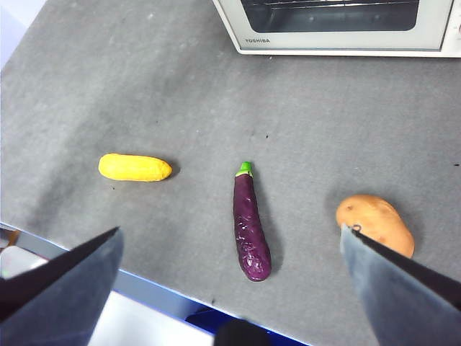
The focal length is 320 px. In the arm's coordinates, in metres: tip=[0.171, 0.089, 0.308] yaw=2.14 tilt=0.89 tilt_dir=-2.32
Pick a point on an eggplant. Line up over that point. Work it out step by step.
Eggplant: pixel (253, 251)
Spot straight below the gripper: (308, 306)
Offset right in the image ~ -0.055 m
Offset up in the image ~ 0.058 m
Image right, in the arm's axes = (cos(yaw), sin(yaw)) = (cos(2.14), sin(2.14)) = (-0.539, 0.842)
Image up, in the arm's axes = (-sin(yaw), cos(yaw)) = (-0.842, -0.539)
Move = offset right * image right + offset up * image up = -0.055 * (-0.539, 0.842) + 0.058 * (-0.842, -0.539) = (-0.019, -0.078) m
New position = tip + move = (0.171, 0.089) + (-0.019, -0.078) = (0.152, 0.011) m
Length of the move = sqrt((-0.019)**2 + (-0.078)**2) = 0.080 m
Already lined up (within 0.02 m)? 0.080 >= 0.02, so no
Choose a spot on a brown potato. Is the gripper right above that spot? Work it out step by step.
Brown potato: pixel (379, 221)
Spot straight below the gripper: (308, 306)
Offset right in the image ~ 0.088 m
Offset up in the image ~ 0.077 m
Image right, in the arm's axes = (cos(yaw), sin(yaw)) = (cos(2.14), sin(2.14)) = (-0.539, 0.842)
Image up, in the arm's axes = (-sin(yaw), cos(yaw)) = (-0.842, -0.539)
Move = offset right * image right + offset up * image up = 0.088 * (-0.539, 0.842) + 0.077 * (-0.842, -0.539) = (-0.112, 0.033) m
New position = tip + move = (0.171, 0.089) + (-0.112, 0.033) = (0.059, 0.122) m
Length of the move = sqrt((-0.112)**2 + 0.033**2) = 0.117 m
Lined up (within 0.02 m)? 0.117 >= 0.02, so no
